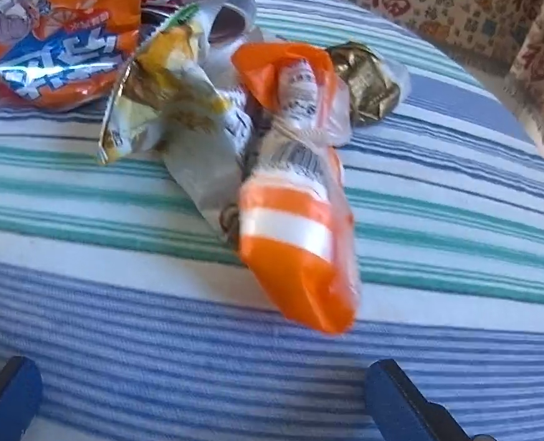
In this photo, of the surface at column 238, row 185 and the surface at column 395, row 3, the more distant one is the surface at column 395, row 3.
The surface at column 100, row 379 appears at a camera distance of 9.6 cm.
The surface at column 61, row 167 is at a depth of 14.8 cm.
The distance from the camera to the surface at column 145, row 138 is 13.6 cm.
